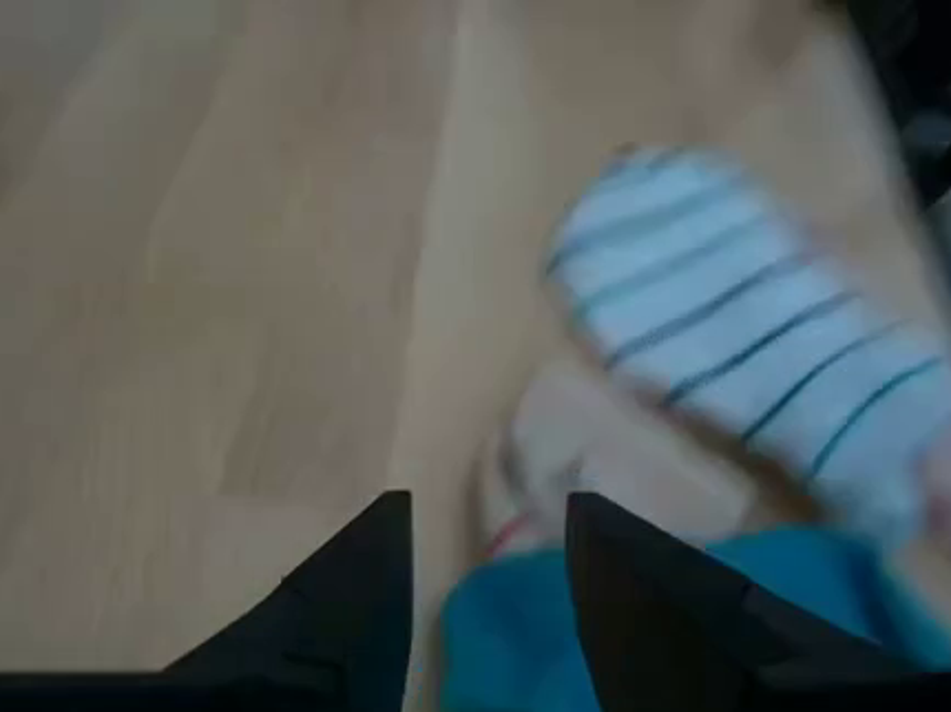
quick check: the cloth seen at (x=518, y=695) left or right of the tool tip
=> Right.
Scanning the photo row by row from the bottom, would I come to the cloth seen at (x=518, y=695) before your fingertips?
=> Yes.
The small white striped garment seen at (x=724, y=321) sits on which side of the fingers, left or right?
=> Right.
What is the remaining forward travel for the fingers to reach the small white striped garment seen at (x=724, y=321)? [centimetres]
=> 14.0cm.
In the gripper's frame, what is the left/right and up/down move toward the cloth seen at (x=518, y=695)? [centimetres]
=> 1.0cm to the right, 6.2cm down.
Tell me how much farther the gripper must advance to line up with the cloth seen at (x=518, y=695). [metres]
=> 0.033m.
